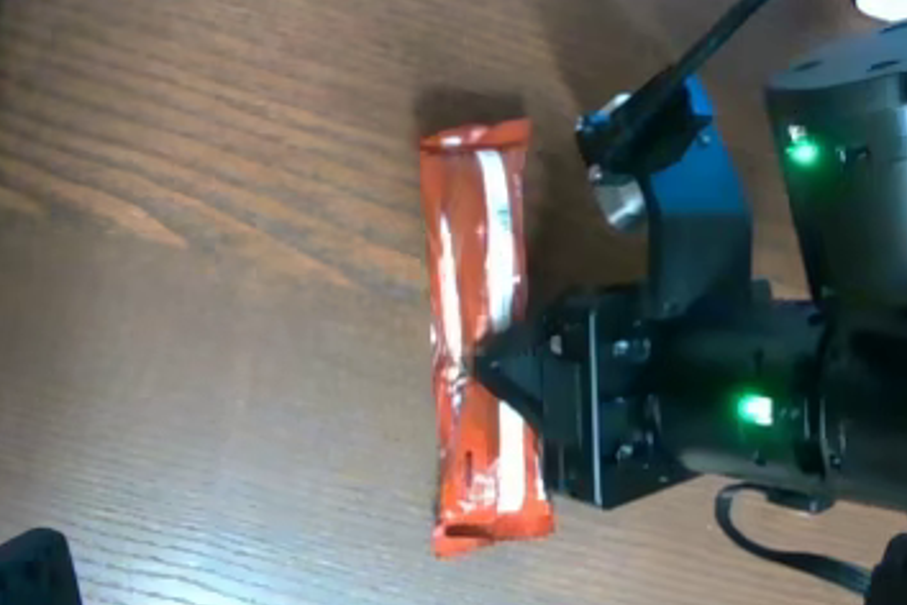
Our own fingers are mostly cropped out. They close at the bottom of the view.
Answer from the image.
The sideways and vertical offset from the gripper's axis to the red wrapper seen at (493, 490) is 0.4in right and 5.9in down.
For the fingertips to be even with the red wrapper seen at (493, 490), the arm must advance 7.7in.
